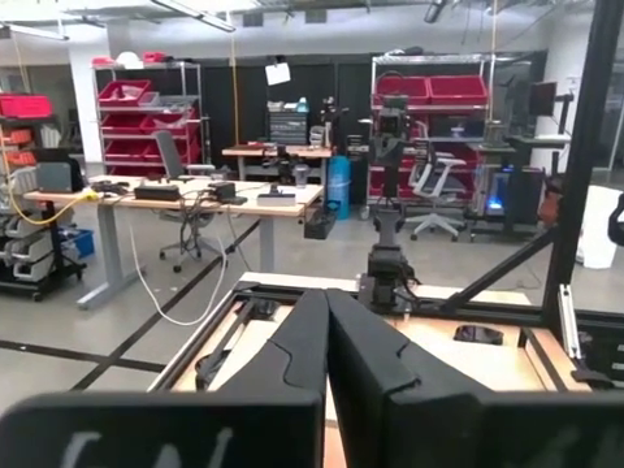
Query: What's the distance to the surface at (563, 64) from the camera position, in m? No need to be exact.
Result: Approximately 3.98 m
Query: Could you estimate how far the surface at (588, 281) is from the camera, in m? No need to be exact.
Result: Approximately 3.25 m
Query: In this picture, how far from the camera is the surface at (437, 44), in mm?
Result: Approximately 4566 mm
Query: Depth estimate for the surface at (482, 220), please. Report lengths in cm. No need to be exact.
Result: Approximately 409 cm
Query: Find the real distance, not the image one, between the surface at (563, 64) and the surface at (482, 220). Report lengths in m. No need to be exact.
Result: Approximately 1.59 m
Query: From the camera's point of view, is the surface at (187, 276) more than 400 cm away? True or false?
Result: False
